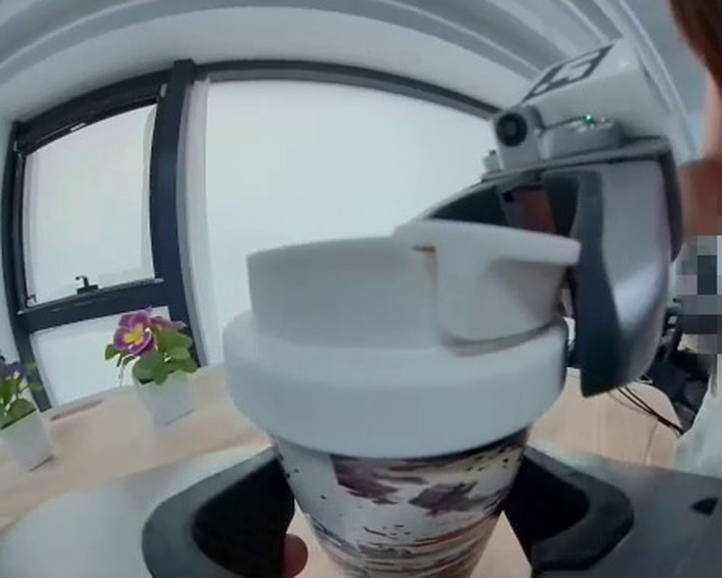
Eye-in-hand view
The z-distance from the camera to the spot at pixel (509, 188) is 0.11 m.
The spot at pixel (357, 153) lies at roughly 1.02 m from the camera.
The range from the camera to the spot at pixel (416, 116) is 1.06 m.
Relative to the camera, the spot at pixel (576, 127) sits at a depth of 0.08 m.
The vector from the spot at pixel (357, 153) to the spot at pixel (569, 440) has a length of 1.14 m.
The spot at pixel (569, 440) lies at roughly 0.18 m from the camera.
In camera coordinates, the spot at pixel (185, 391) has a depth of 0.29 m.
